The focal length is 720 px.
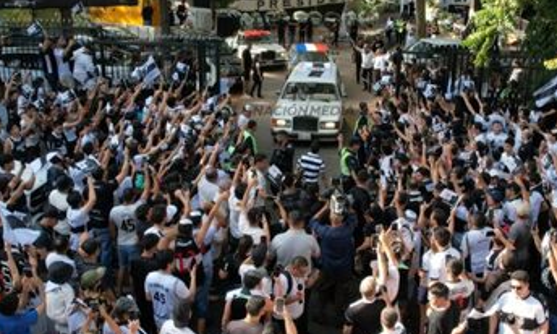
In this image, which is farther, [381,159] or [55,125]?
[55,125]

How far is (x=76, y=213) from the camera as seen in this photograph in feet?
26.4

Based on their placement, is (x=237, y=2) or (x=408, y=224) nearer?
(x=408, y=224)

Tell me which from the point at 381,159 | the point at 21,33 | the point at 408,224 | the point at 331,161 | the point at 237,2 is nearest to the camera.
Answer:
the point at 408,224

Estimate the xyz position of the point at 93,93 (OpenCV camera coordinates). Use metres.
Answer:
(-3.44, -1.37, 13.57)

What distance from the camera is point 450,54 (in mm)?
17797

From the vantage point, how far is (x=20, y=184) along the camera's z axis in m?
8.69

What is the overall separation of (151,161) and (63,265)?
4.57 m

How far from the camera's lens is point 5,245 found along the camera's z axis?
23.7 feet

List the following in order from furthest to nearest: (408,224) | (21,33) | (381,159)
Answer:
(21,33)
(381,159)
(408,224)

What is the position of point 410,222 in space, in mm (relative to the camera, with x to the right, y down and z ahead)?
(1463, 619, 7869)

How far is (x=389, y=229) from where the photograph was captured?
776cm

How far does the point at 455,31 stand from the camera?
32.9 metres

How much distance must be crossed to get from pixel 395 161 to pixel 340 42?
24.7 meters

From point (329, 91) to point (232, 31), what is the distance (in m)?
15.1

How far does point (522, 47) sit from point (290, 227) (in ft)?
39.0

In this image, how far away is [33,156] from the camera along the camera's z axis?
11.7 m

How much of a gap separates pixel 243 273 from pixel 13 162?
14.9 feet

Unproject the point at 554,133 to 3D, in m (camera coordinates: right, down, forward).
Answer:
(4.61, -0.56, 11.77)

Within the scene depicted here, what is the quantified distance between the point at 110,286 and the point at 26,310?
3060 millimetres

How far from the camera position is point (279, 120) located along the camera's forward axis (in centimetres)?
1586

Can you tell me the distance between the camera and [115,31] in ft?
75.8

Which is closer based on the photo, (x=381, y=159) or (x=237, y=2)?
(x=381, y=159)
